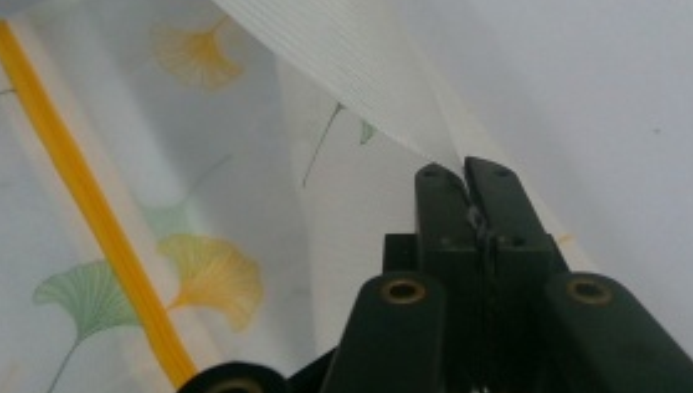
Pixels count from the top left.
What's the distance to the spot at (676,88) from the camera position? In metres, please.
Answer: About 0.267 metres.
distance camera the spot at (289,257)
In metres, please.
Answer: About 0.236 metres.
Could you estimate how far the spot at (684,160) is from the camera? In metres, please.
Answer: About 0.248 metres.
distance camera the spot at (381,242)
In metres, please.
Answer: About 0.237 metres.
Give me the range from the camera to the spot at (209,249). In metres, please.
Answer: About 0.241 metres.
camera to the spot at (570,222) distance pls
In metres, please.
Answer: About 0.237 metres.
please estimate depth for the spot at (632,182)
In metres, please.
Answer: About 0.245 metres.
